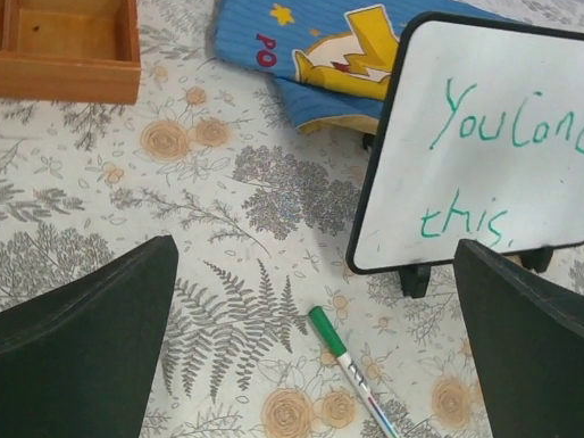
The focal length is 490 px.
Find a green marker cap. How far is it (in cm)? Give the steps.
Location: (317, 315)
Opposite edges: (312, 307), (340, 354)
Size in the image = √((340 - 312)² + (354 - 307)²) = 55 px
True size ≈ 4.2 cm
Depth = focal length × true size / size in the image = 490 × 4.2 / 55 = 37.4 cm
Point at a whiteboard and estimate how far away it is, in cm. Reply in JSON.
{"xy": [525, 104], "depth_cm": 37.8}
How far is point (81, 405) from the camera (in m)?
0.090
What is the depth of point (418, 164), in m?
0.367
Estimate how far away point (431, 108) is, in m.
0.345
